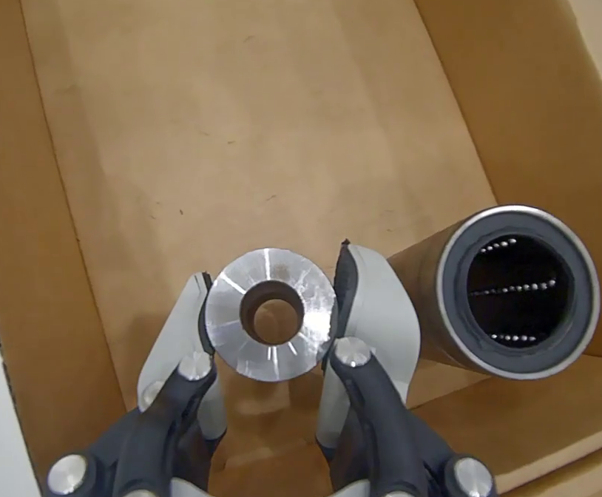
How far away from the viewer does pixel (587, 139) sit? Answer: Roughly 135 millimeters
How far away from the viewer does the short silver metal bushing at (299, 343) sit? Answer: Roughly 100 millimeters
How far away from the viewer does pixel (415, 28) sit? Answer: Roughly 197 millimeters
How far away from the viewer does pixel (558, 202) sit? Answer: Roughly 152 millimeters
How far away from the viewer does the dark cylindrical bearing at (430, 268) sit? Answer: Roughly 108 millimeters
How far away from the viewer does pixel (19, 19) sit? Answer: Roughly 173 millimeters
